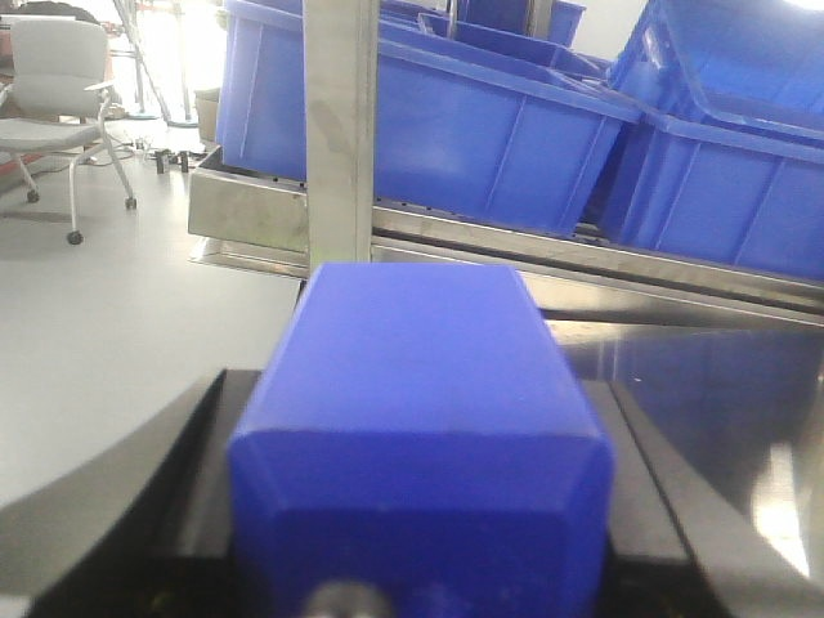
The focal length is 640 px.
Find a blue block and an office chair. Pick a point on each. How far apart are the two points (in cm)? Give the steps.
Blue block: pixel (419, 426), depth ≈ 7.2 cm
Office chair: pixel (52, 77), depth ≈ 268.6 cm
Gap across the image ≈ 168.0 cm
Depth gap = 268.6 - 7.2 = 261.4 cm
Straight-line distance = √(gap across the image² + depth gap²) = √(168.0² + 261.4²) = 310.7 cm
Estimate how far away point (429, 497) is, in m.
0.07
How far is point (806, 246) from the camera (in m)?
0.74
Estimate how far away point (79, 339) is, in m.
1.90
